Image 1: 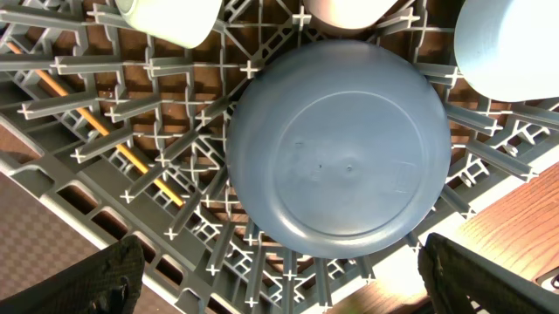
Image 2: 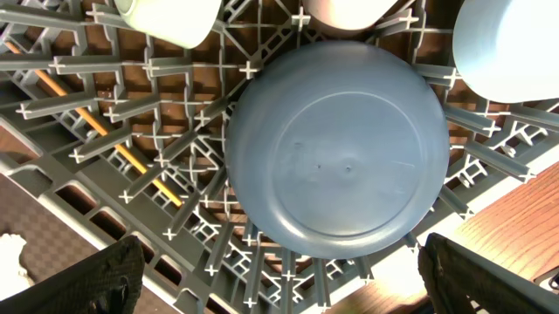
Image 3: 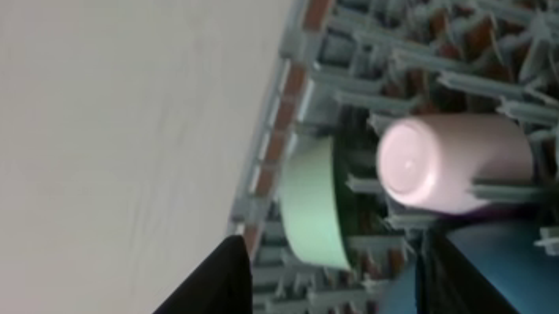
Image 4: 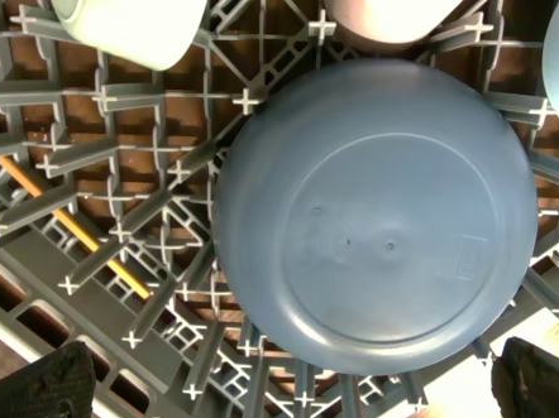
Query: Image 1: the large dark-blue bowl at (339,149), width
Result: 17.9 cm
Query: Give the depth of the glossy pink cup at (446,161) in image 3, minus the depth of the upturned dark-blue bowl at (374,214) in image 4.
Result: 9.8 cm
